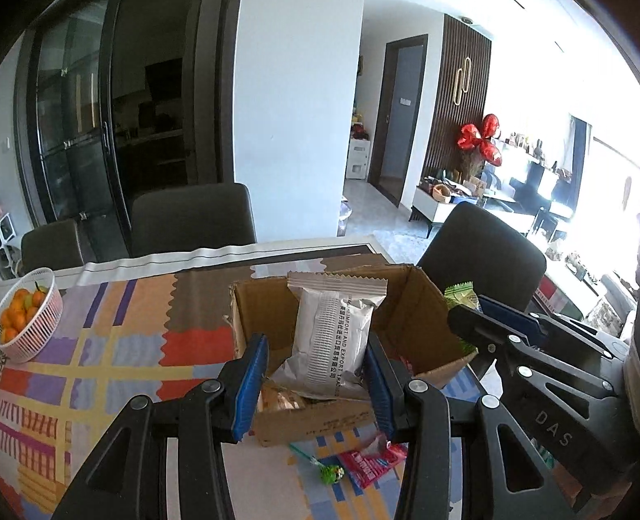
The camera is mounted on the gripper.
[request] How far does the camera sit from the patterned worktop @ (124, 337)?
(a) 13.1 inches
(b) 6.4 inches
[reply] a
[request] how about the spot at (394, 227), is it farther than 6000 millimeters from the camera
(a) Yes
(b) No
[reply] b
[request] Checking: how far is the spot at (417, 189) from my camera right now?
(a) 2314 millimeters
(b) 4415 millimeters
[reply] a
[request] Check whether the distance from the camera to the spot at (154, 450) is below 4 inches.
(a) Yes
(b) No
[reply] a
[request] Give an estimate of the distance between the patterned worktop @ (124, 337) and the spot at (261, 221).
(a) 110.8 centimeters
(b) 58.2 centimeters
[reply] a
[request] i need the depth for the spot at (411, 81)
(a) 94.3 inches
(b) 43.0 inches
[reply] a
